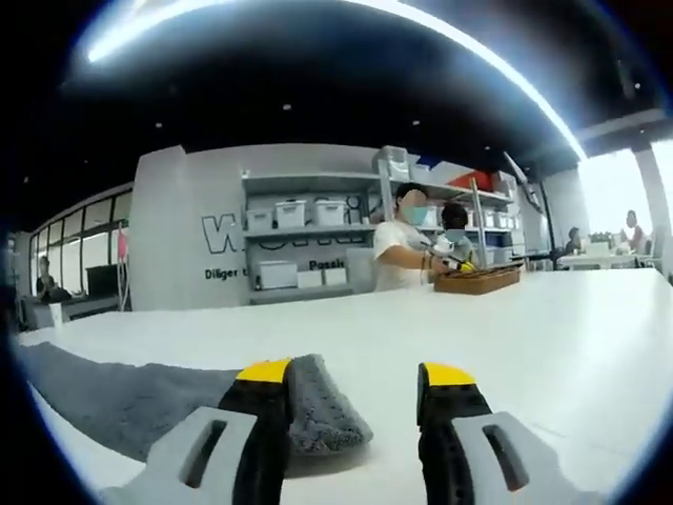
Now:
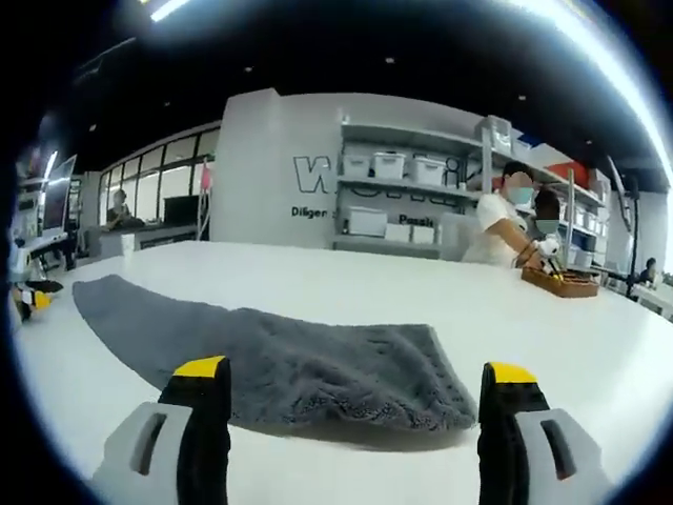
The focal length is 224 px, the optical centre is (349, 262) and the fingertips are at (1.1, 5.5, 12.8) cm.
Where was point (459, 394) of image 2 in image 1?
[342, 412]
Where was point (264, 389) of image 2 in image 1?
[163, 429]
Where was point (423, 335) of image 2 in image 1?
[309, 363]
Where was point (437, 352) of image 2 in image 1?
[323, 378]
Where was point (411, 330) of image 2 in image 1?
[298, 362]
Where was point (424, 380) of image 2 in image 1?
[301, 403]
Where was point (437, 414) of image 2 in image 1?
[312, 434]
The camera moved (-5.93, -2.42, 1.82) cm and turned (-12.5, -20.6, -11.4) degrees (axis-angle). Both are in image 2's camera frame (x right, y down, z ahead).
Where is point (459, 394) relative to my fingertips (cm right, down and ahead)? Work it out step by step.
Same point in image 1: (342, 412)
Lens distortion: too large to triangulate
Estimated depth ≈ 14.4 cm
Right of the camera ≈ 9.0 cm
Down from the camera ≈ 10.8 cm
From the fingertips = (right, down, depth) - fingertips = (9.0, 10.8, 14.4) - (1.1, 5.5, 12.8) = (7.9, 5.3, 1.6) cm
Would closing now pinch that exact spot? no
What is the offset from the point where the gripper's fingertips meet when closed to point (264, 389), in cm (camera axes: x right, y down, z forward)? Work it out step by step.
Same point in image 1: (163, 429)
Lens distortion: too large to triangulate
Estimated depth ≈ 15.5 cm
Right of the camera ≈ -7.1 cm
Down from the camera ≈ 10.6 cm
From the fingertips = (right, down, depth) - fingertips = (-7.1, 10.6, 15.5) - (1.1, 5.5, 12.8) = (-8.2, 5.1, 2.7) cm
Would closing now pinch that exact spot? no
